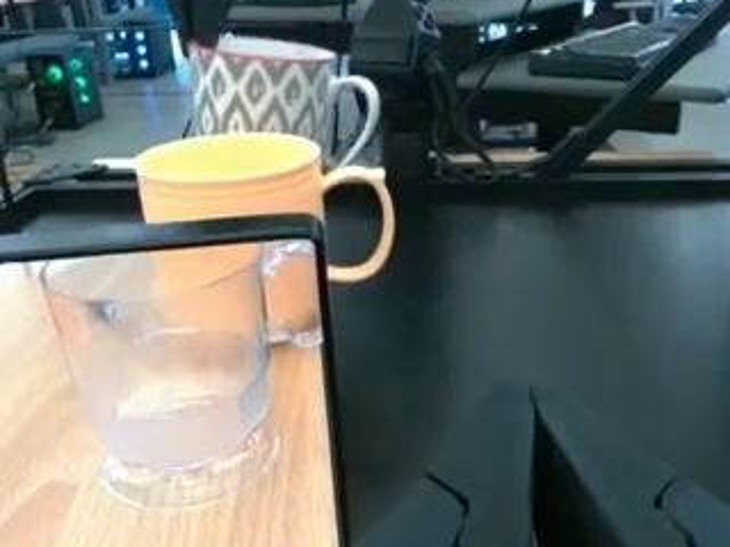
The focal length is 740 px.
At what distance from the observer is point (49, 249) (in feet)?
0.459

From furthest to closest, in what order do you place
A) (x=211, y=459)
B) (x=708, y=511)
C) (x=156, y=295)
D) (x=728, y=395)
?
(x=728, y=395) → (x=211, y=459) → (x=156, y=295) → (x=708, y=511)

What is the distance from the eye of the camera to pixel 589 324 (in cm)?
47.1

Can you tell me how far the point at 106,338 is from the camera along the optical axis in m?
0.255

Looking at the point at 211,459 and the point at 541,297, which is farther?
the point at 541,297

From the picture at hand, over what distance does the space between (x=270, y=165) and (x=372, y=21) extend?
0.332 m

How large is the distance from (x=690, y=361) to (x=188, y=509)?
0.980ft

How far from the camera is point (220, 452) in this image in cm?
28.4

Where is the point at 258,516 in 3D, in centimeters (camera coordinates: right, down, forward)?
(-3.7, 8.8, 27.1)

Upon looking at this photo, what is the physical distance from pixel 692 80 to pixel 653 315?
1.700 ft

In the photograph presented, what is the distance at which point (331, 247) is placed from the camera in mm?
626

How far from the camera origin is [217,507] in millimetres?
278

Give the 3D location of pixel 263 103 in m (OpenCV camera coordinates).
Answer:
(-0.059, -0.101, 0.455)

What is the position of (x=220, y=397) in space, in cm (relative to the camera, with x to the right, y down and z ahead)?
(-5.1, 4.5, 27.3)

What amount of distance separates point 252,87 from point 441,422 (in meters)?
0.226

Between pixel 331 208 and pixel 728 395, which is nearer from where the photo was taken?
pixel 728 395

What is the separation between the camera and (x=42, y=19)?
5.037 meters

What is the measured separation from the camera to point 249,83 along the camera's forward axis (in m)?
0.452

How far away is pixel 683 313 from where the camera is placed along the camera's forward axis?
47.8 cm

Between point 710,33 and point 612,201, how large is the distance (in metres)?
0.183

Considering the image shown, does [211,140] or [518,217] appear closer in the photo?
[211,140]

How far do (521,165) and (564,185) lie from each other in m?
0.050

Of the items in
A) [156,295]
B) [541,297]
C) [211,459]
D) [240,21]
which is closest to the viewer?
[156,295]
